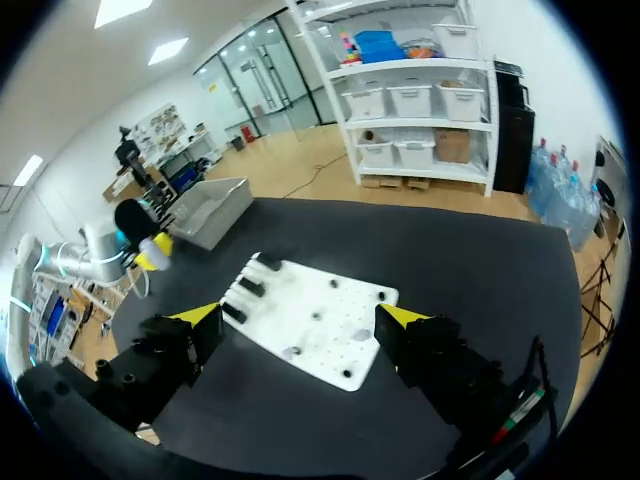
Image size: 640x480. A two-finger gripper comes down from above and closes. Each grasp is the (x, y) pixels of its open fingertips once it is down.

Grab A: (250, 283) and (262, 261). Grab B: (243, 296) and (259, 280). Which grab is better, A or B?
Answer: B

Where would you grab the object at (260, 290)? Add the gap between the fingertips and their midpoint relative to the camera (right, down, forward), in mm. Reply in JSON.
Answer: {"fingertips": [[249, 298], [260, 281]], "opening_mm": 39, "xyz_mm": [-95, 103, 369]}

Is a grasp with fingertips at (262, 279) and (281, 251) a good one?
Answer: Yes

